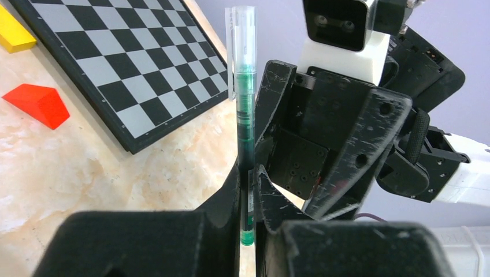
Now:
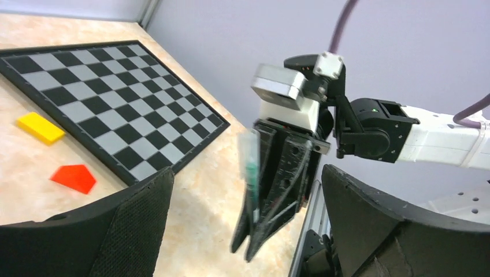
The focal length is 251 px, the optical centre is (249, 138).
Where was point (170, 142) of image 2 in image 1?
[172, 90]
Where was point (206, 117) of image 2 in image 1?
[218, 73]
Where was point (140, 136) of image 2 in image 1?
[138, 73]
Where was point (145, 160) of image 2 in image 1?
[139, 103]
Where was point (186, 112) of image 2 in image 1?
[198, 60]
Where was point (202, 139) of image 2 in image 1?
[210, 96]
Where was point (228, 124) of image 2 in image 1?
hidden
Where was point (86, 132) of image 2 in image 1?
[67, 48]
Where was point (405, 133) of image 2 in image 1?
moved
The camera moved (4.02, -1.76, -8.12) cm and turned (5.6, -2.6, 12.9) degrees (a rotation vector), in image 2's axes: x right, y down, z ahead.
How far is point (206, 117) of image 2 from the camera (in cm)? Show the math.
In image 1: (218, 73)
Lens distortion: small
Corrected for the turn = (218, 73) rotated by (-5.6, 2.6, -12.9) degrees = (219, 106)
Shift in x = 219 - 206 = 13 px
Pixels from centre = 219 - 249 = -30 px
Depth = (focal length * move right - pixels from centre * move ahead) / shift = (251 * 4.02 - (-30) * (-8.12)) / 13 = (1009.02 - 243.6) / 13 = 765.42 / 13 = 58.9 cm
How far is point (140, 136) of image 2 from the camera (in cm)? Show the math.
In image 1: (138, 73)
Lens distortion: small
Corrected for the turn = (138, 73) rotated by (-5.6, 2.6, -12.9) degrees = (144, 123)
Shift in y = 123 - 136 = -13 px
Pixels from centre = 123 - 138 = -15 px
Depth = (focal length * move down - pixels from centre * move ahead) / shift = (251 * (-1.76) - (-15) * (-8.12)) / (-13) = (-441.76 - 121.8) / (-13) = -563.56 / (-13) = 43.4 cm
